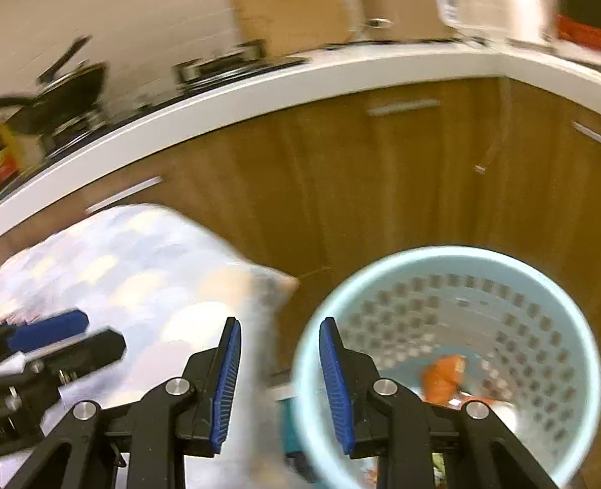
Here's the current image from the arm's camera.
Relative to the camera, the spot at column 453, row 441 sits at a depth of 0.06 meters.
Looking through the camera, the spot at column 337, row 398 is about 0.08 meters away.
Relative to the camera, the light blue perforated waste basket at pixel column 536, row 309 sits at a depth of 0.24 meters.
